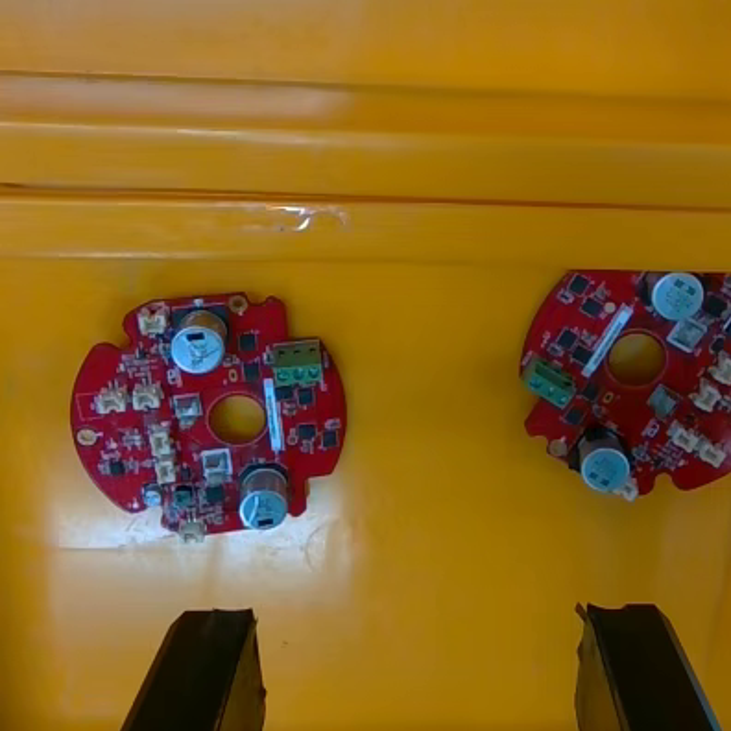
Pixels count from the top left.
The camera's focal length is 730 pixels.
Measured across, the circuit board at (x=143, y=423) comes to 9.3 centimetres.
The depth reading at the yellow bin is 21.9 centimetres.
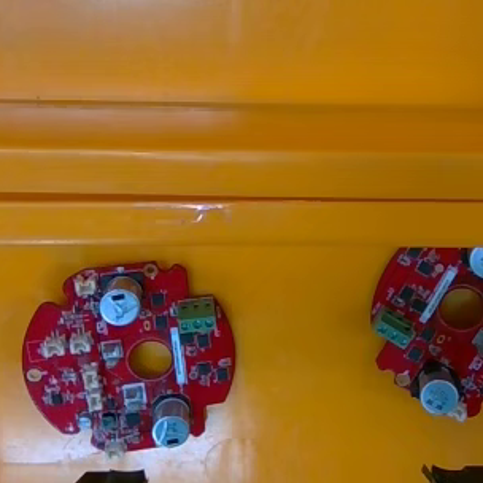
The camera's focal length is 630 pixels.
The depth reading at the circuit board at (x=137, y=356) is 28.1 centimetres.
